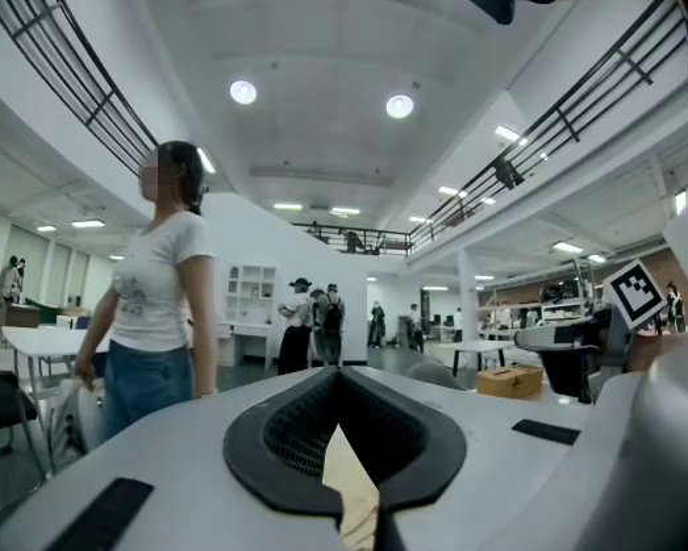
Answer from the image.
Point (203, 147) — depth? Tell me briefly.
Point (203, 147) sits about 4.14 m away.
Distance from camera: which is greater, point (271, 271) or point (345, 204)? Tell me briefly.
My answer is point (345, 204).
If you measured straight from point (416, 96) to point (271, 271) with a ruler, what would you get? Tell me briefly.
Close to 5.37 m.
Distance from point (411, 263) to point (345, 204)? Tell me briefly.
Approximately 4.40 m.
